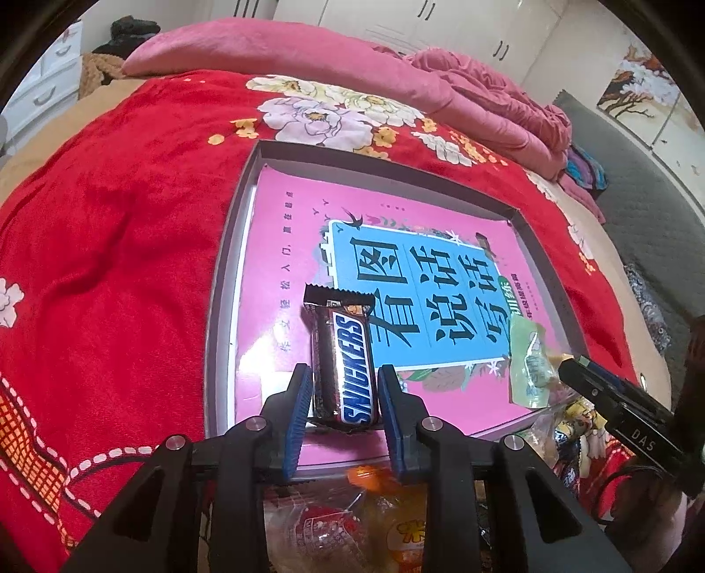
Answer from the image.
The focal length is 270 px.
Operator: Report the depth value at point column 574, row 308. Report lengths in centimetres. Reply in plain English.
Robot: In camera coordinates, point column 574, row 308 has a depth of 25.5 cm.
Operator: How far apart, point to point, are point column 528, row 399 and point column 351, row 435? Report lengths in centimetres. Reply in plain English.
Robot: Between point column 528, row 399 and point column 351, row 435, the distance is 14.5 cm.
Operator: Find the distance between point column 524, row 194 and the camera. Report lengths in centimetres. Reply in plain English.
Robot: In this image, the depth of point column 524, row 194 is roughly 36.4 cm.
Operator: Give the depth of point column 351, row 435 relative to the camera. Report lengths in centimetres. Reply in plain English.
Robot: Point column 351, row 435 appears at a camera distance of 12.4 cm.
